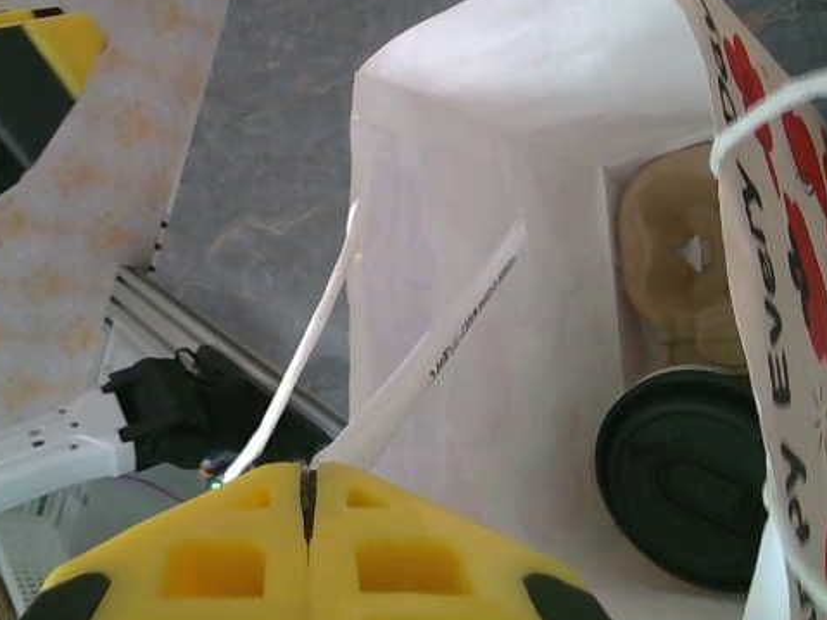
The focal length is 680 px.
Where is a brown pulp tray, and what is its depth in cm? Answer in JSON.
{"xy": [688, 249], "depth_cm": 39.7}
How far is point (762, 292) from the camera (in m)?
0.166
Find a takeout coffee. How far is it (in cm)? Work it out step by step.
Position in the image: (688, 477)
Edge pixels: (676, 368), (682, 579)
Apparent size = √((682 − 676)² + (579 − 368)²) = 211 px
True size ≈ 8.6 cm
Depth = focal length × true size ÷ apparent size = 680 × 8.6 ÷ 211 = 27.7 cm
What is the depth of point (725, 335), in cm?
35.0
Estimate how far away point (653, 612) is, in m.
0.265
